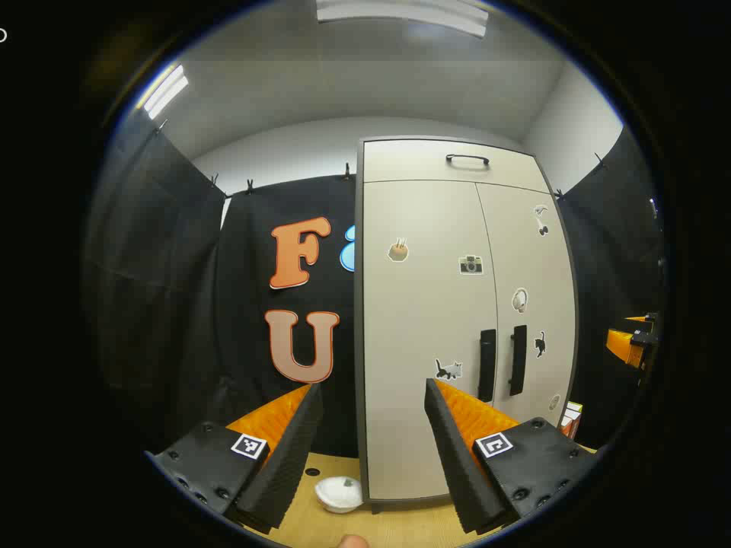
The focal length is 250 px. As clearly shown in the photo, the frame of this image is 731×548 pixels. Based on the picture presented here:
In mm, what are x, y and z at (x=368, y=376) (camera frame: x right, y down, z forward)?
(6, 217, 417)

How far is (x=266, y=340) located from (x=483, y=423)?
111.0cm

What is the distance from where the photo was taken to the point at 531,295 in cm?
43.6

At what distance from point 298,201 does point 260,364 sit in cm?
92.7

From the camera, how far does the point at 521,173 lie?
485 mm

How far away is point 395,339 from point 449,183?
392 millimetres

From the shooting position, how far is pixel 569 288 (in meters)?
0.43

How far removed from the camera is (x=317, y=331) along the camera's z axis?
962mm

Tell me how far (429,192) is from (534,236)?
272mm

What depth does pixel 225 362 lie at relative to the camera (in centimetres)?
101.8

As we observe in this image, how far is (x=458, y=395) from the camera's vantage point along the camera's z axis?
0.376ft

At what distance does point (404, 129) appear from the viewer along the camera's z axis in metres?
1.73

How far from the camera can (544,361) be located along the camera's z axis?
1.347ft

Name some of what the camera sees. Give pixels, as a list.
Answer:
- small white bowl (339, 493)

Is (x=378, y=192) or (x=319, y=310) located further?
(x=319, y=310)

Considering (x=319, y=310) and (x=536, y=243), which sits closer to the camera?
(x=536, y=243)

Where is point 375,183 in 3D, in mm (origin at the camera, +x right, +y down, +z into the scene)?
(20, -222, 493)
